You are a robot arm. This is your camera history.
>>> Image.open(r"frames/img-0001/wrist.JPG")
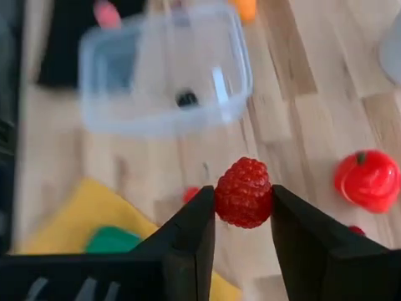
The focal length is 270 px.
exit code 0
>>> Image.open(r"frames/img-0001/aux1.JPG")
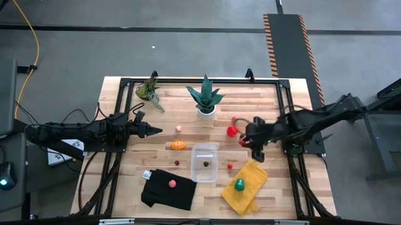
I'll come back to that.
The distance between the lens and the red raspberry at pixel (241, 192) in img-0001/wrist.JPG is ten centimetres.
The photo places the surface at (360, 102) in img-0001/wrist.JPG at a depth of thirty-one centimetres.
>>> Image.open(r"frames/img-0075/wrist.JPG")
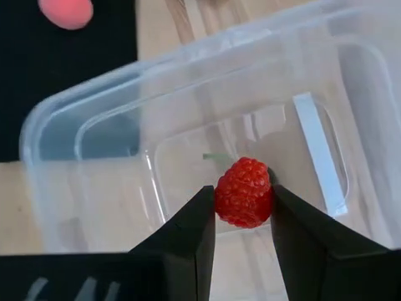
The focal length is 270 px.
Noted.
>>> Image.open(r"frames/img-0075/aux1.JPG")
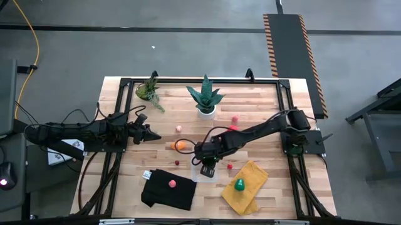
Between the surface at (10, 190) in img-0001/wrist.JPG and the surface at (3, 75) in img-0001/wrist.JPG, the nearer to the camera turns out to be the surface at (10, 190) in img-0001/wrist.JPG.
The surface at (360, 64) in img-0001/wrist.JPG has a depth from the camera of thirty-three centimetres.
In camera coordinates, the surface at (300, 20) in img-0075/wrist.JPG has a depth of eighteen centimetres.
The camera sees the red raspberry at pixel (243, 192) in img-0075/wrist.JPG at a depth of ten centimetres.
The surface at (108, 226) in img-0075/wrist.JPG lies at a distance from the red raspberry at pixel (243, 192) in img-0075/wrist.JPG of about sixteen centimetres.
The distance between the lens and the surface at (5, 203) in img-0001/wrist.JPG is thirty-seven centimetres.
